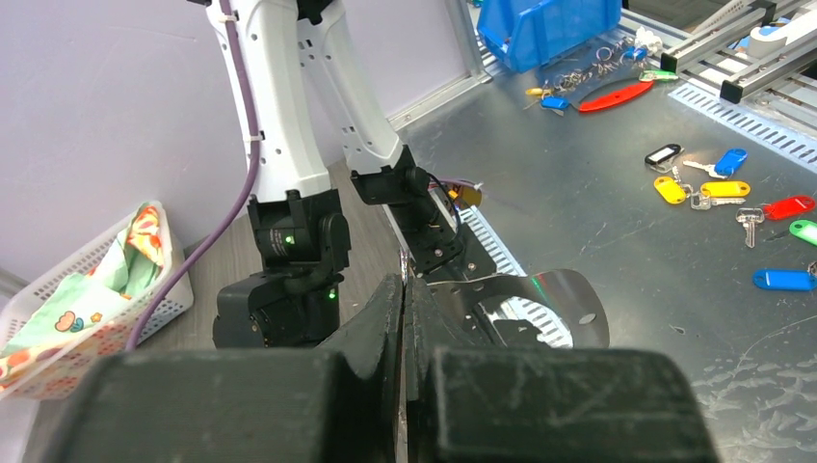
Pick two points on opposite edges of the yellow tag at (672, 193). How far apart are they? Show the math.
Real size ~ 4.4 cm
Edges: (658, 178), (681, 202)
Size in the image = sqrt((681 - 658)**2 + (202 - 178)**2) = 33 px
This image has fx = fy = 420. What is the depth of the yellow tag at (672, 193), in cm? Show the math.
Depth = focal length * real size / size in the image = 420 * 4.4 / 33 = 56.0 cm
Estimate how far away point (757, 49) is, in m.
0.605
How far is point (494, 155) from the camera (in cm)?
68.9
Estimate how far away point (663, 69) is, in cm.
65.7
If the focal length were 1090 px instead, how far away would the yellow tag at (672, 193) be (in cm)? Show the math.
Depth = focal length * real size / size in the image = 1090 * 4.4 / 33 = 145.3 cm
